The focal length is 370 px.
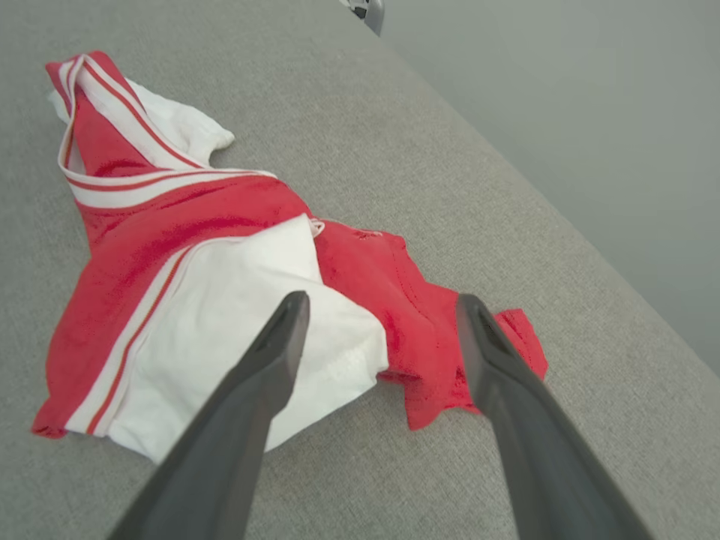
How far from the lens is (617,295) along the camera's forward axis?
308 mm

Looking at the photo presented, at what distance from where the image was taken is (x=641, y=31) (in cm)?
38.2

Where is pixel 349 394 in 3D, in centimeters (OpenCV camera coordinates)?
(-0.4, 5.2, 15.5)

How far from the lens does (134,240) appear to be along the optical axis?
0.625 feet

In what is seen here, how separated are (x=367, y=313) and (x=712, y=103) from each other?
45.3 centimetres

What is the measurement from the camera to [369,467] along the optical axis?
204 millimetres

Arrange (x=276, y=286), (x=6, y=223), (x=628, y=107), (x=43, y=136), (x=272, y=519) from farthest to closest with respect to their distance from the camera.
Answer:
(x=628, y=107) > (x=43, y=136) > (x=6, y=223) > (x=272, y=519) > (x=276, y=286)

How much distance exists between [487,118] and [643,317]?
41.8cm

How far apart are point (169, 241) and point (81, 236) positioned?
92mm

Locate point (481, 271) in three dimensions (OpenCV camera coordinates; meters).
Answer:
(0.093, 0.001, 0.278)

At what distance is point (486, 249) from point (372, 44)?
0.273m

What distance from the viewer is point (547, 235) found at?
1.051 ft

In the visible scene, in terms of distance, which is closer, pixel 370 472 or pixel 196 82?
pixel 370 472

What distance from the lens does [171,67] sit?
31.7cm

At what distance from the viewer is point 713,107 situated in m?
0.359

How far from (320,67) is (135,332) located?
0.976ft

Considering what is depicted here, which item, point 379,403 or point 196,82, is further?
point 196,82

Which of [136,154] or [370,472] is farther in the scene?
[136,154]

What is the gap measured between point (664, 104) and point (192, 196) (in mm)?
495

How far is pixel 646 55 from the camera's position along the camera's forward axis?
1.272 ft

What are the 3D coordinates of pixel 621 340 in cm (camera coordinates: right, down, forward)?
(20.5, 5.6, 28.2)

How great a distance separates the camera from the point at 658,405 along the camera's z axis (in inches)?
10.25

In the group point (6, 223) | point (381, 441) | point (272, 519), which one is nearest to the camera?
point (272, 519)
